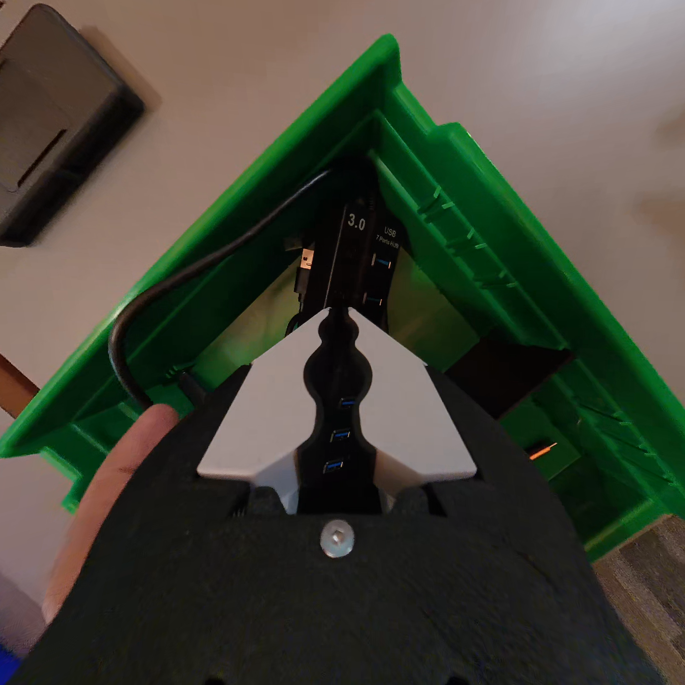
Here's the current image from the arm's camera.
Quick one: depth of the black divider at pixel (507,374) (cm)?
15.5 centimetres or so.
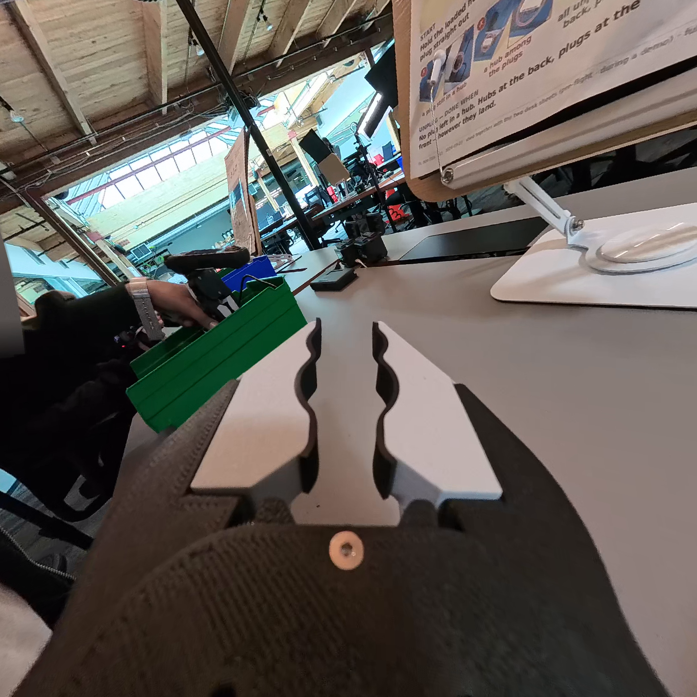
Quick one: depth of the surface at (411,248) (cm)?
61.5 centimetres or so.
